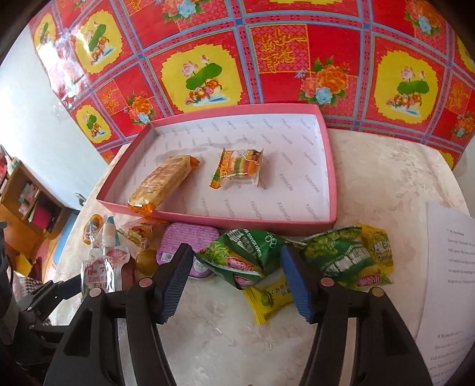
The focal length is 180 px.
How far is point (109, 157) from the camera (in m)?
0.386
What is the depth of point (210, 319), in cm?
12.3
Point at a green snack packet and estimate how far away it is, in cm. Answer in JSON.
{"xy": [243, 256], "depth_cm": 10.6}
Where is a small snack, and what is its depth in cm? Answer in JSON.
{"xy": [241, 165], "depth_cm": 17.8}
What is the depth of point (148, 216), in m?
0.172
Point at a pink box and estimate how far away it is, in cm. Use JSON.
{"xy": [296, 202], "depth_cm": 16.7}
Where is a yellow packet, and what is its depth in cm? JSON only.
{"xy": [266, 300], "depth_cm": 11.0}
